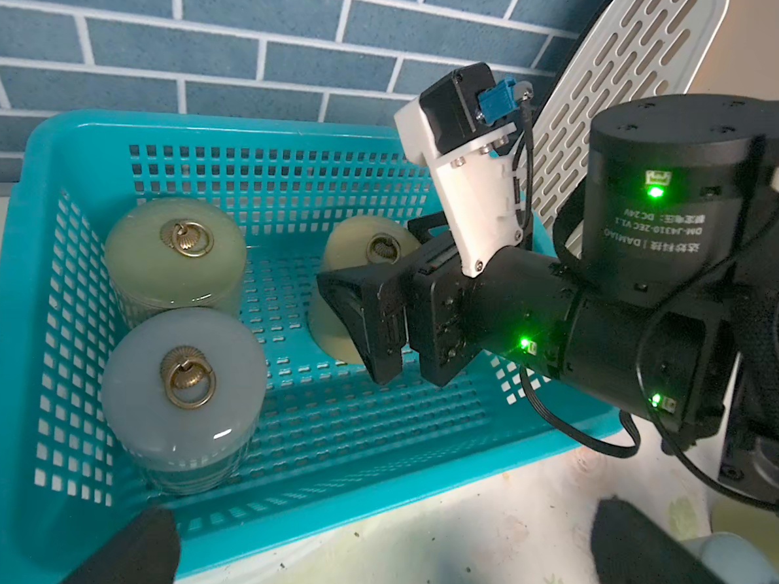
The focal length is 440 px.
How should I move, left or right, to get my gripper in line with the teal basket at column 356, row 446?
Left.
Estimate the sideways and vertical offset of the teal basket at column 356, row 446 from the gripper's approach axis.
Left: 2.0 cm / down: 17.4 cm.
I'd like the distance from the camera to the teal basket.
32.6 cm.
